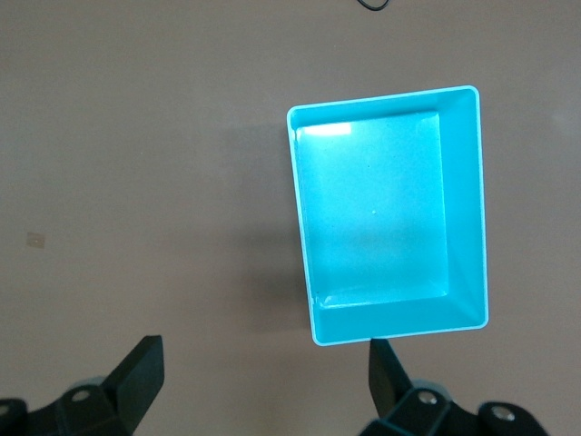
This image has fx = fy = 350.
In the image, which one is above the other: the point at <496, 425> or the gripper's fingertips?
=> The gripper's fingertips.
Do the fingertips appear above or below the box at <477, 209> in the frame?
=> Below.
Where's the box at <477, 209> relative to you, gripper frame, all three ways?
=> 25.8cm right, 3.8cm up and 30.3cm forward.
